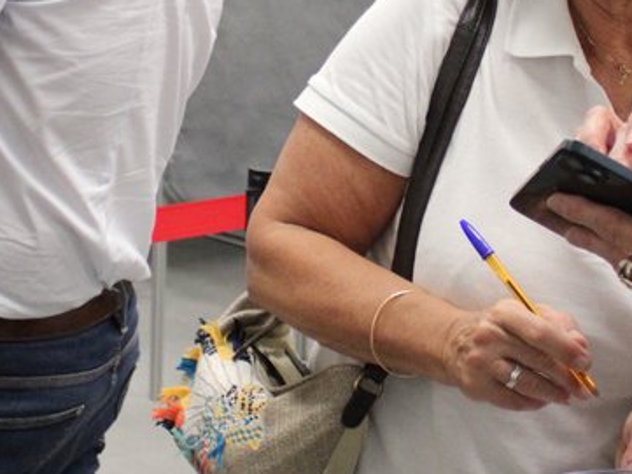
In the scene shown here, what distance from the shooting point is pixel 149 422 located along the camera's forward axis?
4.35 m

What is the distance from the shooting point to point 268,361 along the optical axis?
5.36 ft

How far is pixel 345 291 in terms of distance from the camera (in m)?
1.48

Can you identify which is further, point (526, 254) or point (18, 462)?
point (18, 462)

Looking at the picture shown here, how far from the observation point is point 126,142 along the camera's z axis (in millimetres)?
1913

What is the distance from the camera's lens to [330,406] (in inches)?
60.2

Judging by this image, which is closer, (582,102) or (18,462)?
(582,102)

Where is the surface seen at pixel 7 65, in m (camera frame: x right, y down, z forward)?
(-0.34, -0.19, 1.81)

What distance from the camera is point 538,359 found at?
1.33m

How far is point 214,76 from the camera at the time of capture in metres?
4.73

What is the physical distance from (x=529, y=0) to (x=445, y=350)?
1.15ft

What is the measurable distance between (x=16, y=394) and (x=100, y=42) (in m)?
0.40

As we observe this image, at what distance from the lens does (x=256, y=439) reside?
155 cm

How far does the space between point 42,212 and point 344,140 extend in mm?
479

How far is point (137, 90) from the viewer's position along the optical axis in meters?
1.89

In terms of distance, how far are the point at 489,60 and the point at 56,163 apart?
0.57m

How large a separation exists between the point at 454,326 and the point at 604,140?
7.8 inches

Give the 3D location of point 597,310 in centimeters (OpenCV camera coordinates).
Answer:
(24, 6, 146)

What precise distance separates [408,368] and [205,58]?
763 mm

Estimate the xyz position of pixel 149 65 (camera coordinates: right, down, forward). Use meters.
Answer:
(-0.19, -0.20, 1.91)
